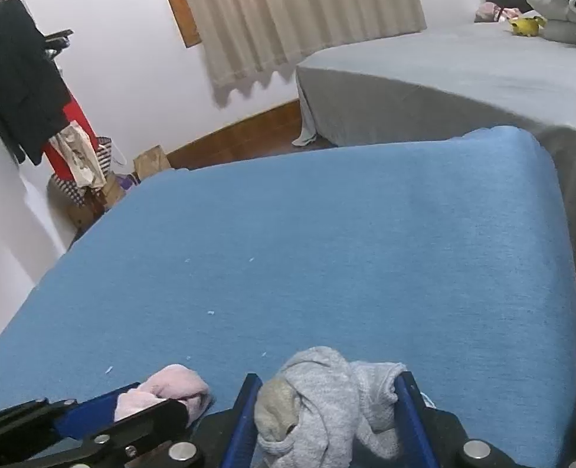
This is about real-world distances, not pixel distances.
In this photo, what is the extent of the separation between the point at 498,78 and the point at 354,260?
727 mm

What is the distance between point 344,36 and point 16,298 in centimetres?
239.7

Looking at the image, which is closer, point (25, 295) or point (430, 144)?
point (430, 144)

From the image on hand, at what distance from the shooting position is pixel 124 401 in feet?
0.514

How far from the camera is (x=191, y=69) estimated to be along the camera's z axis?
217.0cm

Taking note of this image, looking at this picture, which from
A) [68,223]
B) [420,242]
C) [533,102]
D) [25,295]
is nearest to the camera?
[420,242]

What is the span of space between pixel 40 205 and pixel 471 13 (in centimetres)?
331.4

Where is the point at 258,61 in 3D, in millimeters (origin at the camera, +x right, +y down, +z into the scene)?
(-218, -1141, 2195)

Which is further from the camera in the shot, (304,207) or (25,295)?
(25,295)

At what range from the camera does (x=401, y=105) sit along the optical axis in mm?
987

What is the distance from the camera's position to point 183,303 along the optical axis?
0.865ft

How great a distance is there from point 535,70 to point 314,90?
1.193 m

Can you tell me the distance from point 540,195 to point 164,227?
37.5cm

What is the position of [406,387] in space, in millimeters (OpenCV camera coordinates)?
(36, 46, 98)

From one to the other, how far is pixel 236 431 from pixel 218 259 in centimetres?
22.0

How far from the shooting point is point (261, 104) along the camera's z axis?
2392mm

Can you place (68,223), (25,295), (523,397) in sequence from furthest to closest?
(68,223) > (25,295) > (523,397)

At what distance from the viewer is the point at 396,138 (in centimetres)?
110.5

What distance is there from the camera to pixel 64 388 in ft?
0.755

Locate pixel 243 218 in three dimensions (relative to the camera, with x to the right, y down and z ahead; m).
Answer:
(-0.042, -0.015, 0.341)

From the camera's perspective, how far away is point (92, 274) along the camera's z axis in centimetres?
37.8

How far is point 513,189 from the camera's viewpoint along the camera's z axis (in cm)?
24.7

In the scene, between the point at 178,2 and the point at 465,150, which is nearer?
the point at 465,150
